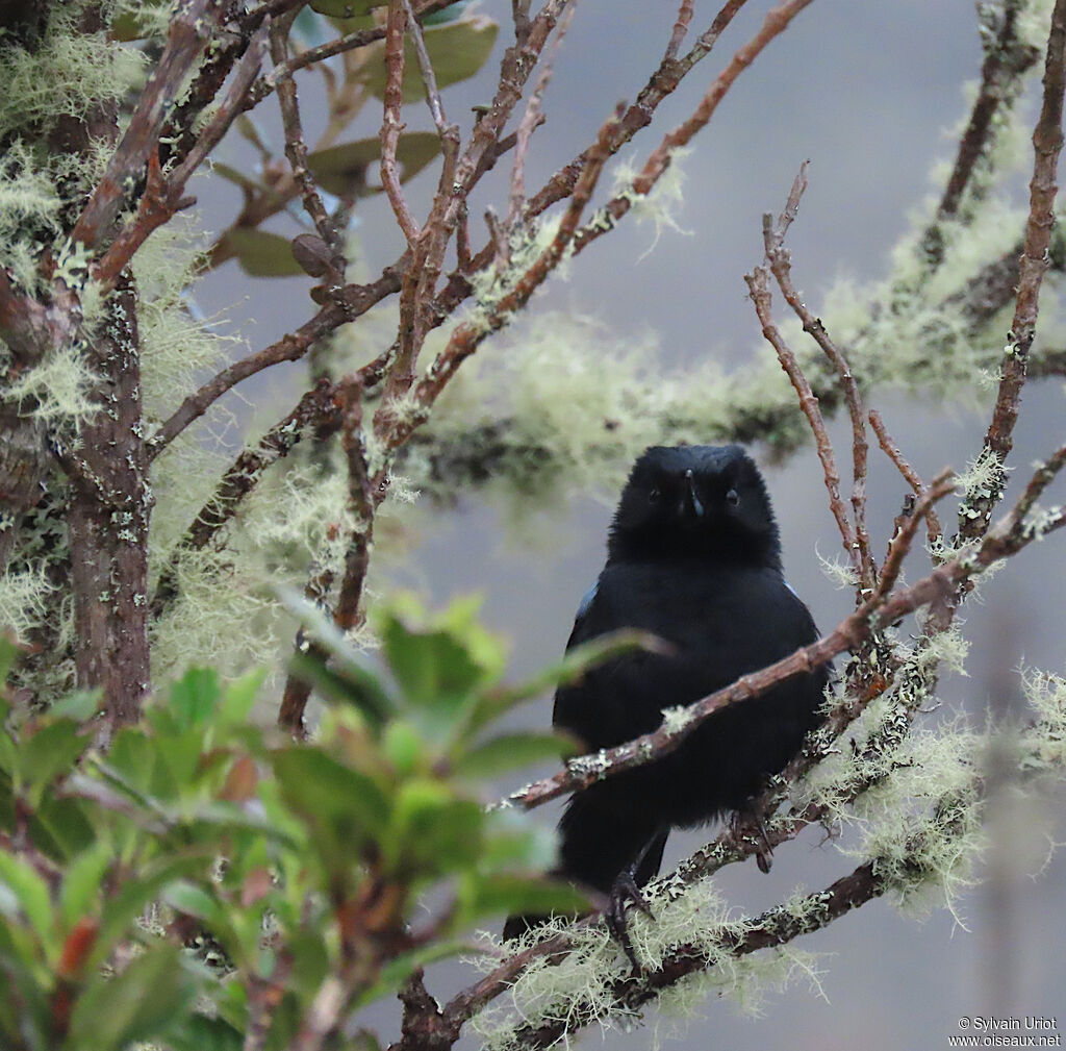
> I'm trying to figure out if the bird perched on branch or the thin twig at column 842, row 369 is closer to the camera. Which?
thin twig
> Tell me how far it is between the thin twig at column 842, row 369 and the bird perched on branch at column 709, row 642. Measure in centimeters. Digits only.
12.4
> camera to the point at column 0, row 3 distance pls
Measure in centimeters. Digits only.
51.6
